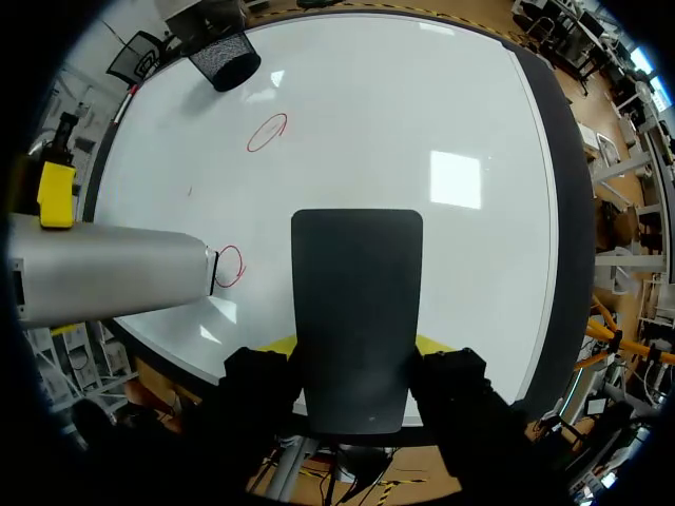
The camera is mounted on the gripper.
Q: Estimate the distance that separates pixel (496, 261) and the eraser at (358, 306). Report lengths in mm.
A: distance from pixel (496, 261) to the eraser at (358, 306) is roughly 174 mm
Q: Depth reading at the eraser at (358, 306)? Report lengths in mm.
A: In camera coordinates, the eraser at (358, 306) has a depth of 88 mm.
Q: how far away is pixel (495, 264) from the camera in this shot
Report lengths in mm.
A: In this image, the depth of pixel (495, 264) is roughly 188 mm.
Q: Is pixel (496, 261) more than 100 mm from where the picture was taken?
A: Yes.
